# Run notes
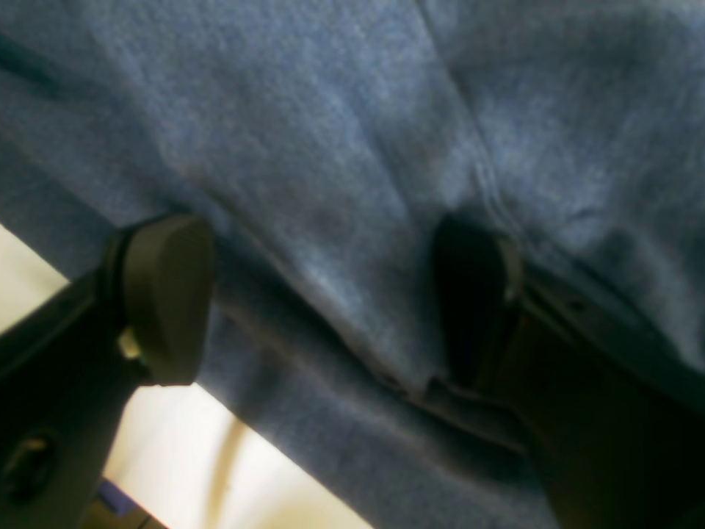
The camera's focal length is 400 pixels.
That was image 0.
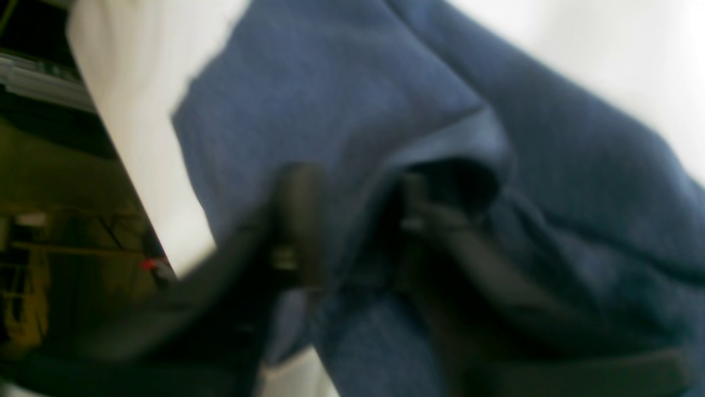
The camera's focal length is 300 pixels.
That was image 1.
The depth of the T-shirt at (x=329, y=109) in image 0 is 100 mm.
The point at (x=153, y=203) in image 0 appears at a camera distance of 118 mm.
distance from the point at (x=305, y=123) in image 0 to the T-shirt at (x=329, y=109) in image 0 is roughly 7 mm
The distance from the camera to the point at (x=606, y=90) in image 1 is 114 mm.
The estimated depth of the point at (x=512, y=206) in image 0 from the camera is 103 mm.
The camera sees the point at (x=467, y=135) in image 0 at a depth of 101 mm.
